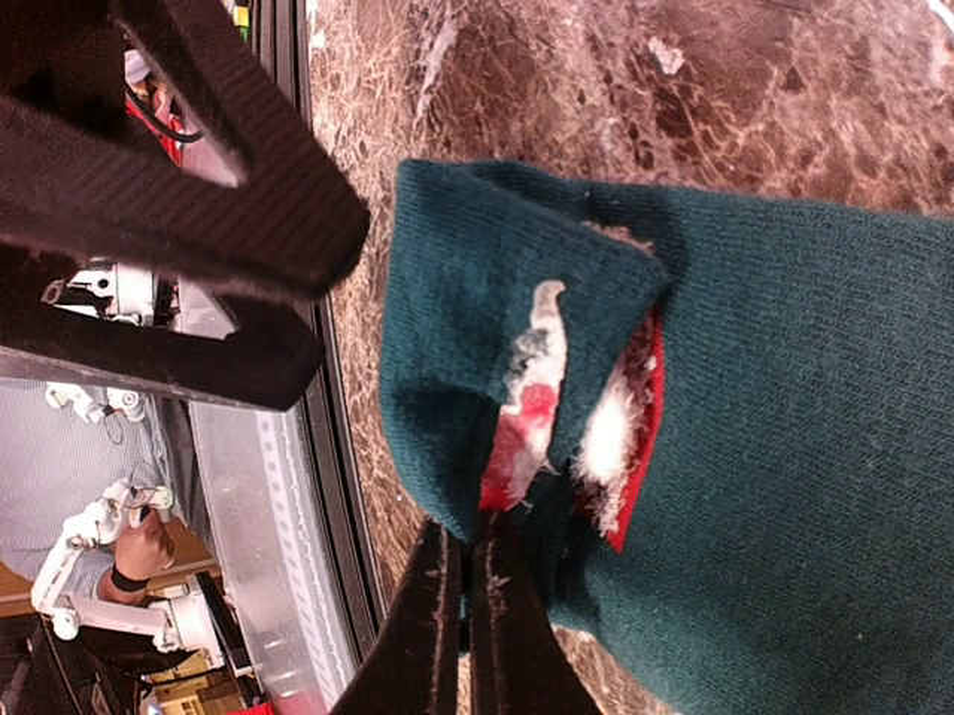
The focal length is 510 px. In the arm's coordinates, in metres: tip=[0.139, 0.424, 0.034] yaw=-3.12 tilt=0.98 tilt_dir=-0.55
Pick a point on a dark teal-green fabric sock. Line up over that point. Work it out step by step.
Dark teal-green fabric sock: pixel (780, 581)
Spot straight below the gripper: (543, 512)
Offset right in the picture ≈ 0.046 m
Offset up in the picture ≈ 0.004 m
Picture right, in the arm's axes = (cos(yaw), sin(yaw)) = (cos(-3.12), sin(-3.12)) = (-1.000, -0.022)
Picture up, in the arm's axes = (-sin(yaw), cos(yaw)) = (0.022, -1.000)
Move = offset right × picture right + offset up × picture up = 0.046 × (-1.000, -0.022) + 0.004 × (0.022, -1.000) = (-0.046, -0.005) m
Goal = tip + move = (0.139, 0.424) + (-0.046, -0.005) = (0.093, 0.419) m
Distance to move = √((-0.046)² + (-0.005)²) = 0.046 m
Lined up before moving (within 0.02 m)? 0.046 ≥ 0.02, so no
